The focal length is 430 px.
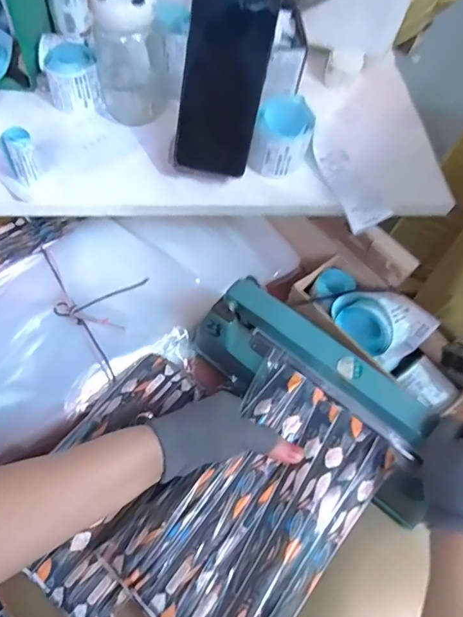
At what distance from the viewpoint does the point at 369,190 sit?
50.5 centimetres

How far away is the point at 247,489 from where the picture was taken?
14.14 inches

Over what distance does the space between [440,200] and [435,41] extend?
4.895 ft

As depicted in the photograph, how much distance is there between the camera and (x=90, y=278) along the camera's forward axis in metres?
0.502

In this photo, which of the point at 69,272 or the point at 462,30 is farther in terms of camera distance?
the point at 462,30

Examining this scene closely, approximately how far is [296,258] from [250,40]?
9.71 inches

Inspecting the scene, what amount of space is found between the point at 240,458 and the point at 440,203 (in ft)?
1.180

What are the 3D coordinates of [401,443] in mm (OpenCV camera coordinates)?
(154, 124, 396)

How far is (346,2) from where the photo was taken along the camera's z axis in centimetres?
53.3

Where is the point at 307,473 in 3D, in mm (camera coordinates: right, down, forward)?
(64, 142, 362)

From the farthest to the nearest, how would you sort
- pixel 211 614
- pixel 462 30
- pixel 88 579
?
pixel 462 30 → pixel 88 579 → pixel 211 614

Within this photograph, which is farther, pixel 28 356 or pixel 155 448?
pixel 28 356

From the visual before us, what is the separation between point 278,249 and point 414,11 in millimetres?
1367

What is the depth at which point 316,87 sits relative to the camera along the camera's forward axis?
1.912 feet

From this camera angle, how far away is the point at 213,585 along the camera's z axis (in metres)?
0.318

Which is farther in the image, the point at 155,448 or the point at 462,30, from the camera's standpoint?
the point at 462,30

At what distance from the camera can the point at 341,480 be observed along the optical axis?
367 millimetres

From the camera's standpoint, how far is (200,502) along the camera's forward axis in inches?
13.86

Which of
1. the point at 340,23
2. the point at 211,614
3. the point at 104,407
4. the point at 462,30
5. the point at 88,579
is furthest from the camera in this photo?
the point at 462,30

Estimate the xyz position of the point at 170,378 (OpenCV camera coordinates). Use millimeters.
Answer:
(-68, 77, 457)

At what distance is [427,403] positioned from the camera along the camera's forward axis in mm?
461

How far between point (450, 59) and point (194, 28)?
1.558m

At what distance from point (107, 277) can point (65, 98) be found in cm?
21.5
